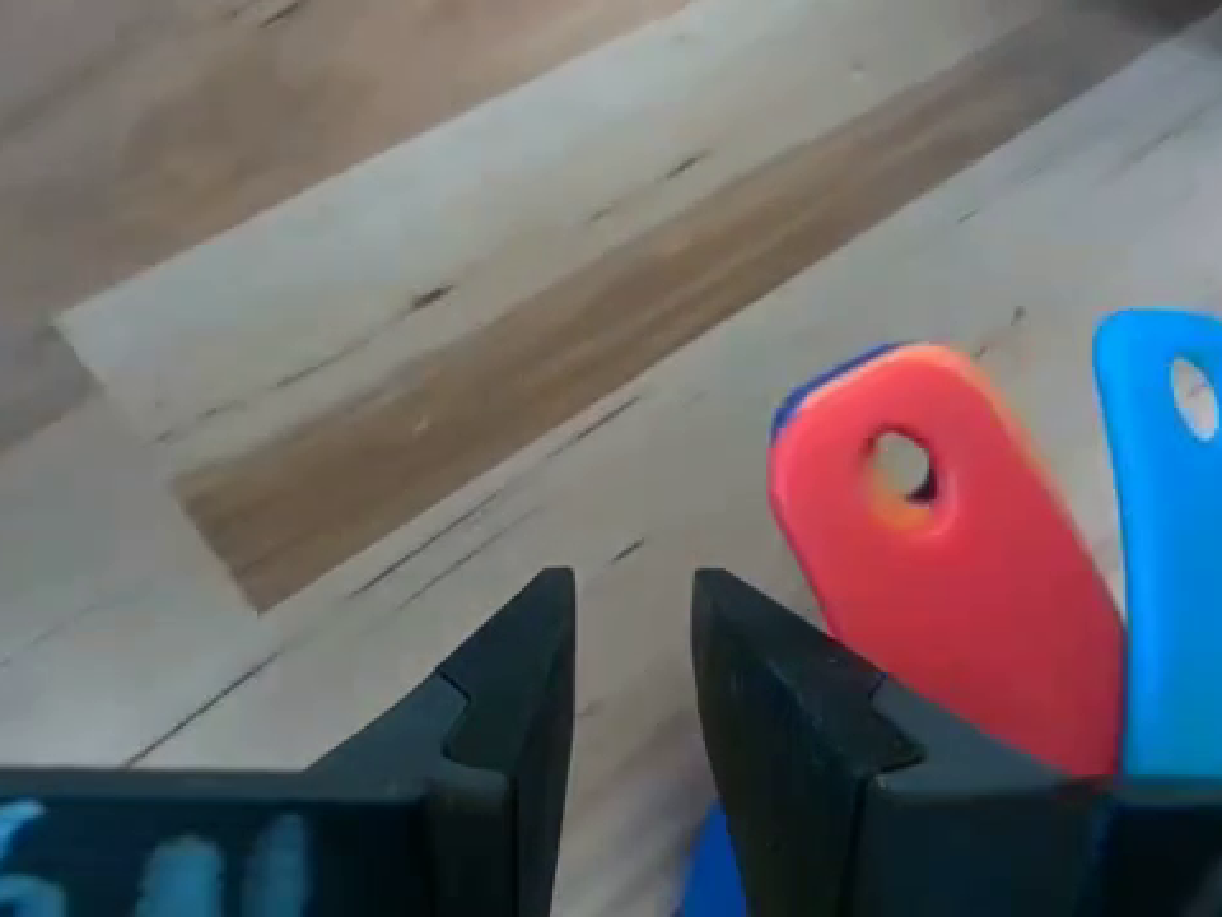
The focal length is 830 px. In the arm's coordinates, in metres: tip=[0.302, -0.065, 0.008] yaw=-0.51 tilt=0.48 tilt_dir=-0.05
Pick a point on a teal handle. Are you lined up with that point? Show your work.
Teal handle: at (1205, 546)
Where the gripper would land: (575, 570)
Error right in the image ≈ 0.050 m
Error up in the image ≈ 0.012 m
Image right, in the arm's axes = (cos(yaw), sin(yaw)) = (cos(-0.51), sin(-0.51)) = (0.873, -0.488)
Image up, in the arm's axes = (-sin(yaw), cos(yaw)) = (0.488, 0.873)
Move = error right × image right + error up × image up = 0.050 × (0.873, -0.488) + 0.012 × (0.488, 0.873) = (0.050, -0.014) m
Target = tip + move = (0.302, -0.065) + (0.050, -0.014) = (0.352, -0.079) m
Distance to move = √(0.050² + (-0.014)²) = 0.052 m
Lined up (within 0.02 m)? 0.052 ≥ 0.02, so no
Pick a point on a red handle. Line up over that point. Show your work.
Red handle: at (958, 574)
Where the gripper would land: (575, 570)
Error right in the image ≈ 0.019 m
Error up in the image ≈ 0.011 m
Image right, in the arm's axes = (cos(yaw), sin(yaw)) = (cos(-0.51), sin(-0.51)) = (0.873, -0.488)
Image up, in the arm's axes = (-sin(yaw), cos(yaw)) = (0.488, 0.873)
Move = error right × image right + error up × image up = 0.019 × (0.873, -0.488) + 0.011 × (0.488, 0.873) = (0.022, 0.000) m
Target = tip + move = (0.302, -0.065) + (0.022, 0.000) = (0.324, -0.065) m
Distance to move = √(0.022² + 0.000²) = 0.022 m
Lined up to begin with (within 0.02 m)? 0.022 ≥ 0.02, so no
